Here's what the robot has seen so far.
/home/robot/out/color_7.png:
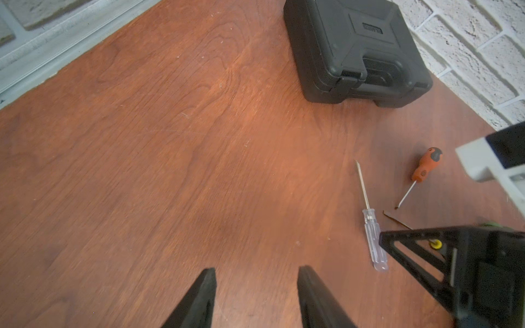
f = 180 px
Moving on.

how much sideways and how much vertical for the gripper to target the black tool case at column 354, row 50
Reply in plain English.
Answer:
Move the gripper 13.7 cm right and 10.8 cm up.
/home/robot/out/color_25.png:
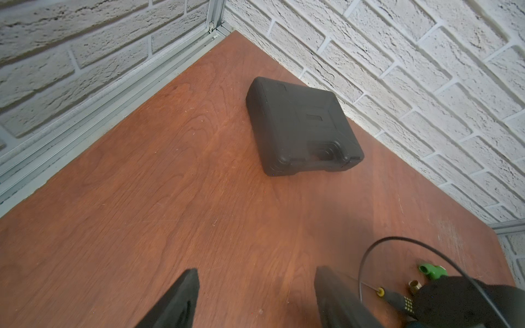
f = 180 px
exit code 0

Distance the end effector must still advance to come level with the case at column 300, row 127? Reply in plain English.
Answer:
That'd be 28.4 cm.
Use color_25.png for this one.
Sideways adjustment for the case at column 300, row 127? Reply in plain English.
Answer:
I'd say 8.0 cm right.
